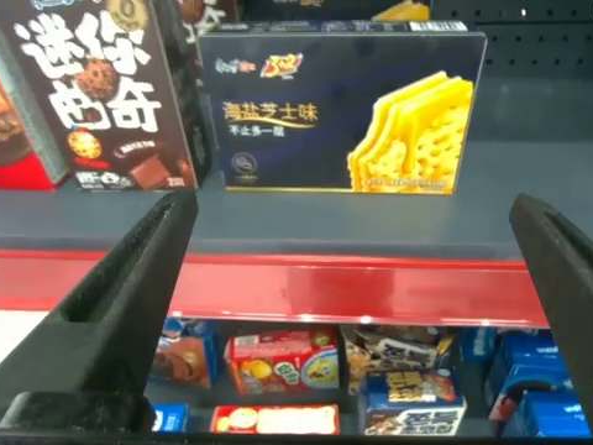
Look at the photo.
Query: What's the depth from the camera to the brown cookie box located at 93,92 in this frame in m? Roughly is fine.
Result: 0.25m
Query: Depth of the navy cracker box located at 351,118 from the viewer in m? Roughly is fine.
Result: 0.25m
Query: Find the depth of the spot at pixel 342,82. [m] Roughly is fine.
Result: 0.23m
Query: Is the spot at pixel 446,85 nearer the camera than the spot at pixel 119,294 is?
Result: no
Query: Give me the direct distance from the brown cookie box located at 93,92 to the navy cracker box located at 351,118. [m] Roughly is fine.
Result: 0.15m
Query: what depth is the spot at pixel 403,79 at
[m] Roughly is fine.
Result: 0.23m
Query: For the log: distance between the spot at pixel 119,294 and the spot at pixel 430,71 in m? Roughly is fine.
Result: 0.20m
